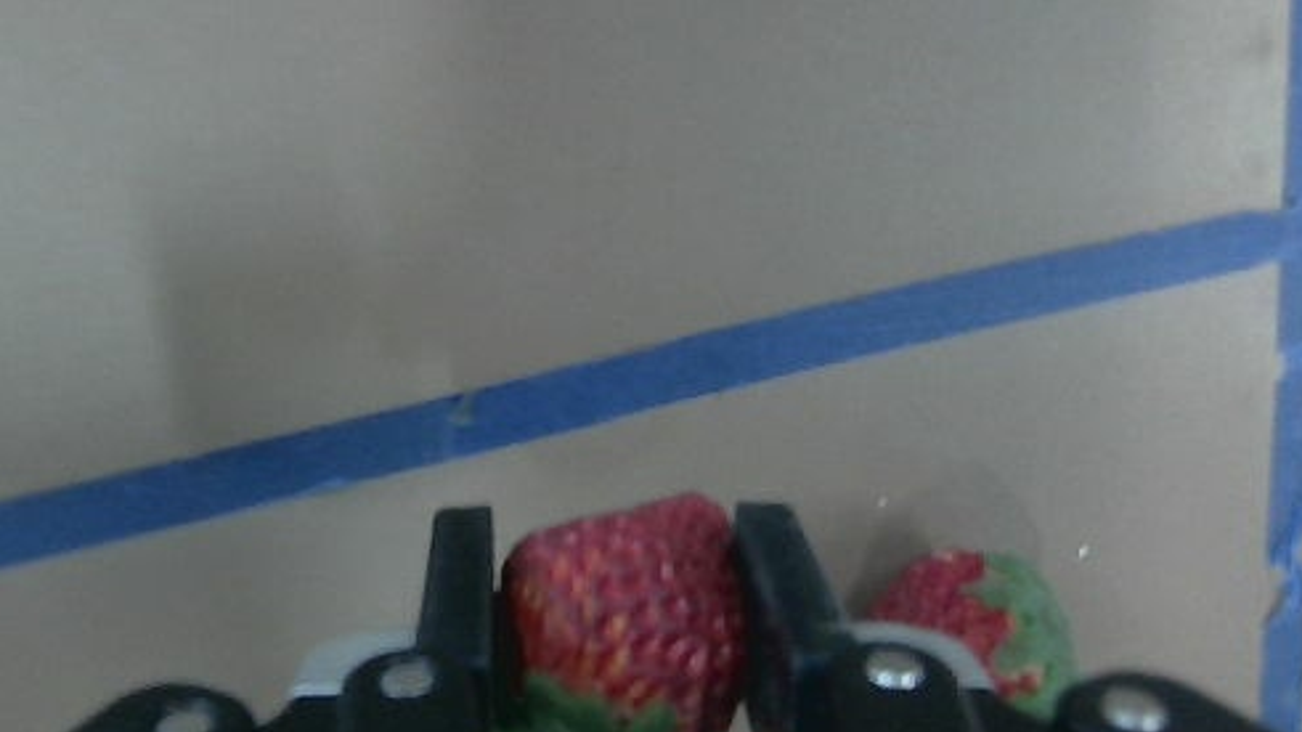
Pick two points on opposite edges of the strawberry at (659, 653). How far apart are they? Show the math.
Real size ≈ 2.5 cm
Edges: (517, 651), (739, 655)
Size in pixels = √((739 − 517)² + (655 − 651)²) = 222 px
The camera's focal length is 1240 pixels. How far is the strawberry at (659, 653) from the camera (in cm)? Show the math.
Distance from the camera = focal length × real size ÷ size in pixels = 1240 × 2.5 ÷ 222 = 14.0 cm
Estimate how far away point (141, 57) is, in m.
0.191
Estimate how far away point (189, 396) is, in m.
0.204
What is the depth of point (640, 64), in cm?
20.4
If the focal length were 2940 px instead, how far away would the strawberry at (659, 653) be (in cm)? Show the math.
Distance from the camera = focal length × real size ÷ size in pixels = 2940 × 2.5 ÷ 222 = 33.1 cm
